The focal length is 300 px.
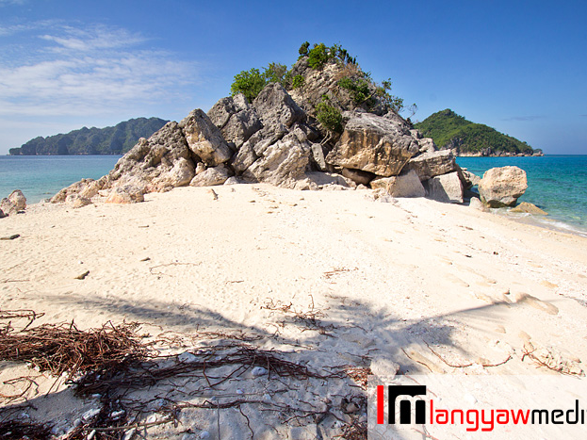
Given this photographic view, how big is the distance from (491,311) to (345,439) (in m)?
3.13

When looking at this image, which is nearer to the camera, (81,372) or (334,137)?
(81,372)

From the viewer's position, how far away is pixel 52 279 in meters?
4.55

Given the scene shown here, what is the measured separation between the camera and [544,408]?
2673 millimetres

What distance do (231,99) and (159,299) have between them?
53.1ft

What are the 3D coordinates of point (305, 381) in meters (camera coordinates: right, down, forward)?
(0.10, 1.40, 2.61)

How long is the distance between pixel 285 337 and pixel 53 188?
2401 cm

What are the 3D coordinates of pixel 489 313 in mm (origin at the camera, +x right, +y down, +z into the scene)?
(2638, 1258, 4135)

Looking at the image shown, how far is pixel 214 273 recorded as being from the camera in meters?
4.97

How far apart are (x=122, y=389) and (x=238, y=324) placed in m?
1.47

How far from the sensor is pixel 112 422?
6.63ft

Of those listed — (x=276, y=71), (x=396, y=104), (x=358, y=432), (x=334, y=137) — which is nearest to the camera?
(x=358, y=432)

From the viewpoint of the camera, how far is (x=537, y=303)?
4.54m

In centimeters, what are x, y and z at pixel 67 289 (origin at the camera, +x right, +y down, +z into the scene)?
(-330, 102, 423)

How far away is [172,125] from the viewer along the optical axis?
15.6m

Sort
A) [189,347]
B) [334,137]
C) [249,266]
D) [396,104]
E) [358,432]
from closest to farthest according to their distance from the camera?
[358,432] → [189,347] → [249,266] → [334,137] → [396,104]

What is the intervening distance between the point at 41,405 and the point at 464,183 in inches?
796

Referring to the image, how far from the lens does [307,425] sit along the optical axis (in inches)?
86.1

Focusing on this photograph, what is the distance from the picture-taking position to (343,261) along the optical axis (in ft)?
18.8

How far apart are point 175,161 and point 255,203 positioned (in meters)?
6.75

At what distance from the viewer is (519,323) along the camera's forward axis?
3.96 m

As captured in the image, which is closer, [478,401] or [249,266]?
[478,401]

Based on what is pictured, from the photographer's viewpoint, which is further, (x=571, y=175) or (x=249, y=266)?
(x=571, y=175)
